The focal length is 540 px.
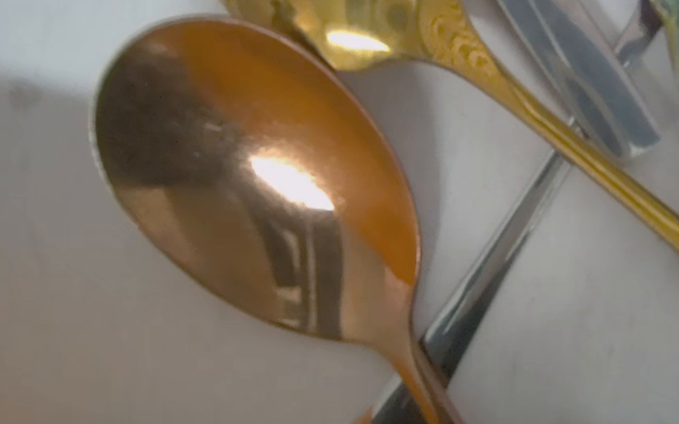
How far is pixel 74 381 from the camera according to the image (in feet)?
0.379

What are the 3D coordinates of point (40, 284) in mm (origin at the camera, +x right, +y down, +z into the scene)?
(-51, 11, 115)

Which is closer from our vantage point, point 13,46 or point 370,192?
point 370,192

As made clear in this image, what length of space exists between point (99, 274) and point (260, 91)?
0.049 metres

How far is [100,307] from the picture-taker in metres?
0.112

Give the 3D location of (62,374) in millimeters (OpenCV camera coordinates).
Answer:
(-48, 27, 116)

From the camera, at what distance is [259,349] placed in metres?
0.106

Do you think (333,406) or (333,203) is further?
(333,406)

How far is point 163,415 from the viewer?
112 mm

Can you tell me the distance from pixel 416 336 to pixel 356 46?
48mm

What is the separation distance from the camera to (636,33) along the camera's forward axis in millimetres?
82

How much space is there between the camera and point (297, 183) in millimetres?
84

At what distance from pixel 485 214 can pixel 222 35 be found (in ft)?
0.165

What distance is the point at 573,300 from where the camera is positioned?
9.1 centimetres

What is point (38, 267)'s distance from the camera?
11.4 cm

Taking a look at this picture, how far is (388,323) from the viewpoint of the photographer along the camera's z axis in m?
0.089

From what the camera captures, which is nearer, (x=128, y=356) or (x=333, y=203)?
(x=333, y=203)

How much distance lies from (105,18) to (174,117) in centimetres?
3.3

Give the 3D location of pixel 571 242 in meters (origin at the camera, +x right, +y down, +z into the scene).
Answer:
(0.041, 0.005, 0.090)

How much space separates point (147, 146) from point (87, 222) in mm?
31
